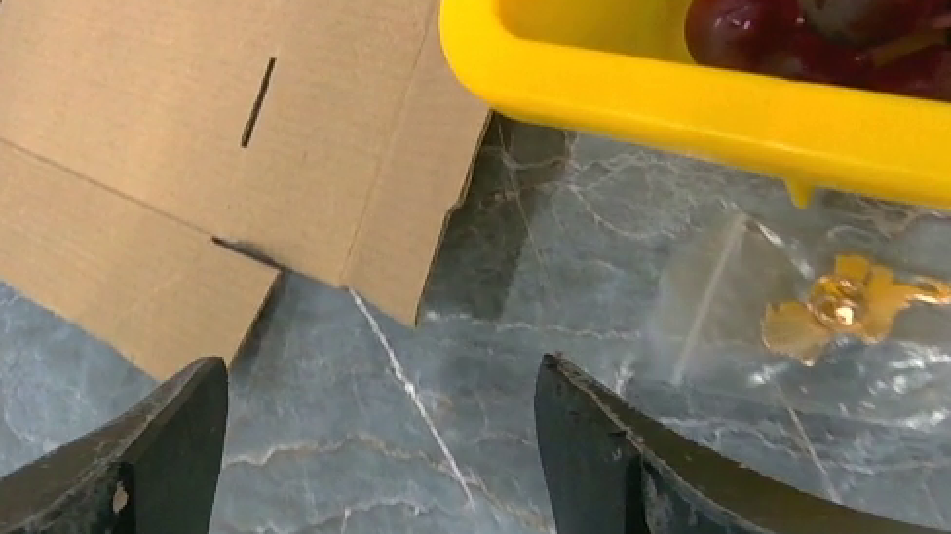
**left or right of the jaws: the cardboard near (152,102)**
For the cardboard, it's left.

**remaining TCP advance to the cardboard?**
0.144 m in the pointing direction.

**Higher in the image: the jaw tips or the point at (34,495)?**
The jaw tips are higher in the image.

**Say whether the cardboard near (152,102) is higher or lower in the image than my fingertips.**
In the image, the cardboard near (152,102) appears higher than the fingertips.

